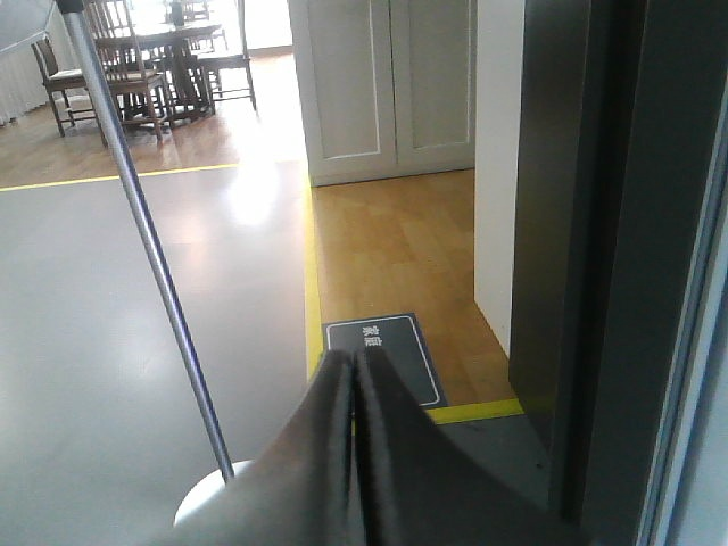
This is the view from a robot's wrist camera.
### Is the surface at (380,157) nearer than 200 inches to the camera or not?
Yes

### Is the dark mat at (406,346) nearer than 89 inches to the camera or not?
Yes

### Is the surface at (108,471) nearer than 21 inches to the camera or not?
No

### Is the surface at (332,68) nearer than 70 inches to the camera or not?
No

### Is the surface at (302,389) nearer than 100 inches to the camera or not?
Yes

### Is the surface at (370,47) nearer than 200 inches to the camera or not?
Yes

